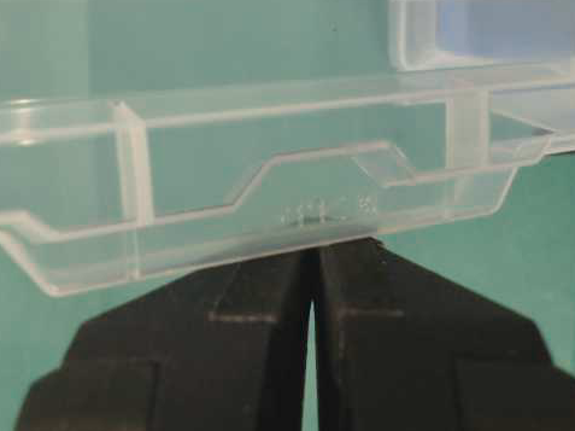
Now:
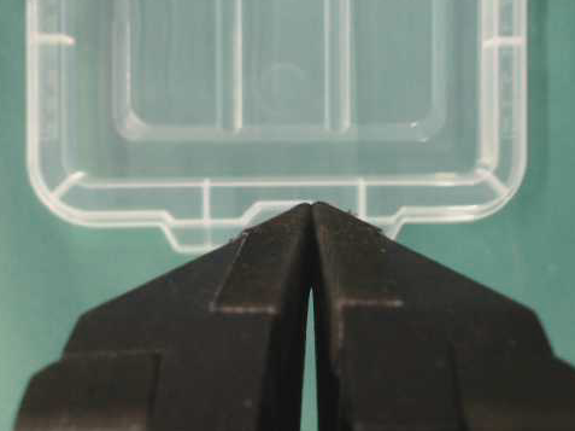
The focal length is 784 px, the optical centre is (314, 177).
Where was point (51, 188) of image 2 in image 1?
out of view
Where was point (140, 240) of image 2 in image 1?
out of view
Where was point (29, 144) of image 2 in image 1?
out of view
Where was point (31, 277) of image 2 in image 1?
out of view
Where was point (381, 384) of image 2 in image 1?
on the gripper
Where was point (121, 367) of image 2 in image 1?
on the gripper
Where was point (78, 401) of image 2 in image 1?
on the gripper
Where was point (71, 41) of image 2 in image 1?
out of view
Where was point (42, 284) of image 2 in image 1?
out of view
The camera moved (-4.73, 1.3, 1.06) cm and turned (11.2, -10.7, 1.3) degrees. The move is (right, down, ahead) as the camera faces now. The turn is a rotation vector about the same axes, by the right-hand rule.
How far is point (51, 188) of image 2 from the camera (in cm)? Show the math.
Same point in image 1: out of view, so can't triangulate
Estimated depth: about 30.2 cm
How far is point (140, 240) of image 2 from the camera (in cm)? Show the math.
Same point in image 1: out of view, so can't triangulate
Estimated depth: about 30.8 cm
